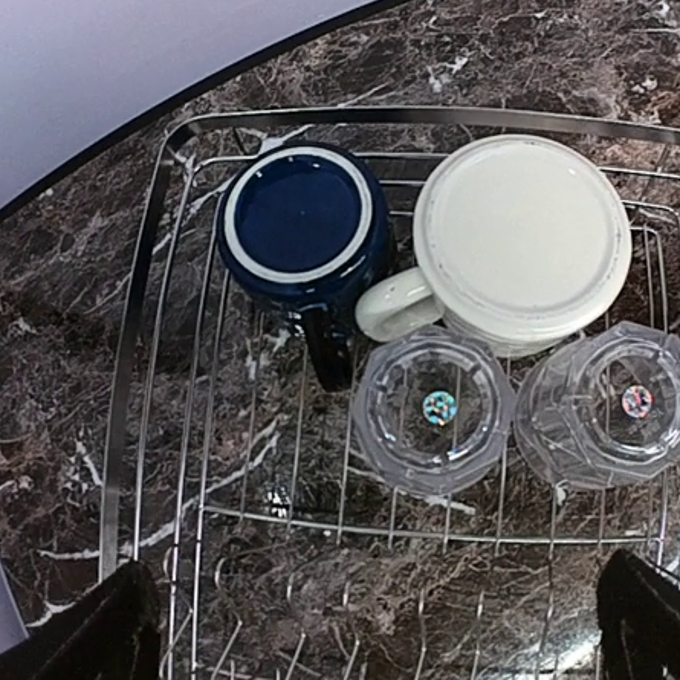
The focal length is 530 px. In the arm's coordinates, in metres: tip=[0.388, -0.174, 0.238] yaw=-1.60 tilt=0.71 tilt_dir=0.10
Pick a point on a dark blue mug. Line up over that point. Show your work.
Dark blue mug: at (304, 229)
Where the gripper would land: (416, 505)
Gap right in the image ≈ -0.043 m
Gap up in the image ≈ 0.130 m
Image right, in the arm's axes = (cos(yaw), sin(yaw)) = (cos(-1.60), sin(-1.60)) = (-0.029, -1.000)
Image up, in the arm's axes = (-sin(yaw), cos(yaw)) = (1.000, -0.029)
Move = gap right * image right + gap up * image up = -0.043 * (-0.029, -1.000) + 0.130 * (1.000, -0.029) = (0.131, 0.039) m
New position = tip + move = (0.388, -0.174) + (0.131, 0.039) = (0.519, -0.135) m
Distance to move = sqrt(0.131^2 + 0.039^2) = 0.137 m
Lined up before the move (within 0.02 m)? 0.137 >= 0.02, so no
